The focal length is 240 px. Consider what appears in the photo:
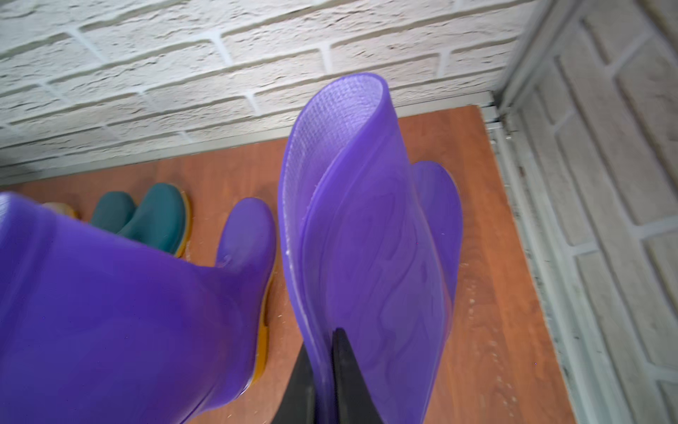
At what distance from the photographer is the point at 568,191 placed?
0.974 feet

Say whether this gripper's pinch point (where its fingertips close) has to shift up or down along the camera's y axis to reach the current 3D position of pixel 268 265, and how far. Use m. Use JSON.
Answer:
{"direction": "down", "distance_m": 0.025}

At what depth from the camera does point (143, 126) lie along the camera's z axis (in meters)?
0.451

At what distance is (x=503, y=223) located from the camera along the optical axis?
0.311 metres

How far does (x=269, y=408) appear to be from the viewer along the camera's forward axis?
29.9cm

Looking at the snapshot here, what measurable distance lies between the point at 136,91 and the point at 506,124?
589 millimetres

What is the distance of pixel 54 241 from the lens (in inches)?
4.86

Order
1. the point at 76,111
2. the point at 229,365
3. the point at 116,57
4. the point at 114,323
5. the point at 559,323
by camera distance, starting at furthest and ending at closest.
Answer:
the point at 76,111 > the point at 116,57 > the point at 559,323 > the point at 229,365 > the point at 114,323

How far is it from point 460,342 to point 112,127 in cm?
65.8

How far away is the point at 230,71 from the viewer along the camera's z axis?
0.350 metres

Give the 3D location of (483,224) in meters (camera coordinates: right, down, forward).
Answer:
(0.209, 0.020, 0.317)

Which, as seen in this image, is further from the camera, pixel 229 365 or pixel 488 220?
pixel 488 220

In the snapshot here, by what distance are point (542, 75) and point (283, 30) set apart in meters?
0.346

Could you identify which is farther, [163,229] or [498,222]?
[163,229]

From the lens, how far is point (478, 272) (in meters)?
0.300

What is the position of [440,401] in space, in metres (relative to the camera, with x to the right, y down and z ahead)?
(0.127, 0.203, 0.267)

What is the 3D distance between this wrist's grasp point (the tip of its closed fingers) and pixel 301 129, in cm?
8.8

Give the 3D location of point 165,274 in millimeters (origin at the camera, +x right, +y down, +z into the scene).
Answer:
(-126, 48, 185)

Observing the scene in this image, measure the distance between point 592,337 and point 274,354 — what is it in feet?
1.248

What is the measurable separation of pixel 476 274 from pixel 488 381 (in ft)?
0.354

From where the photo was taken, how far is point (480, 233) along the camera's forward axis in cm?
31.4

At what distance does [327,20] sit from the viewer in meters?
0.292

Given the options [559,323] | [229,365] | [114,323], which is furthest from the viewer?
[559,323]

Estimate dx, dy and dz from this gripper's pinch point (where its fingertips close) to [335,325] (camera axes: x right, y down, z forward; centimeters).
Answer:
(0.3, -0.5, 0.5)

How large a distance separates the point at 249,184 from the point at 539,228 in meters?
0.444

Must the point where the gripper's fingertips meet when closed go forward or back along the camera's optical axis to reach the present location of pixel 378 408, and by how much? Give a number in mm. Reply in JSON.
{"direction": "forward", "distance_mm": 23}

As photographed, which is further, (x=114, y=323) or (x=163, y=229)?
(x=163, y=229)
